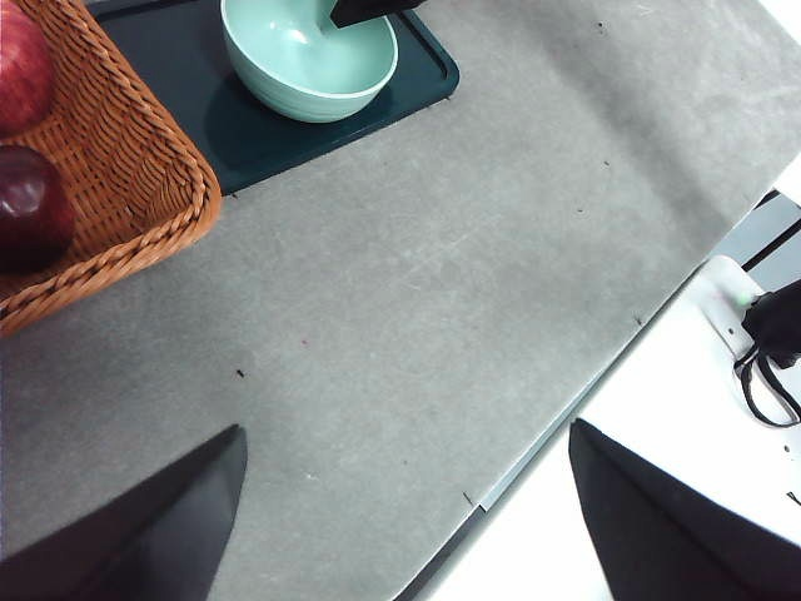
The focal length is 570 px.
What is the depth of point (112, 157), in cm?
33.2
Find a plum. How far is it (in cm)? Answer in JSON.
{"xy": [28, 207], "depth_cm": 27.1}
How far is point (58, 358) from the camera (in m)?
0.306
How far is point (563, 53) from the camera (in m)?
0.587
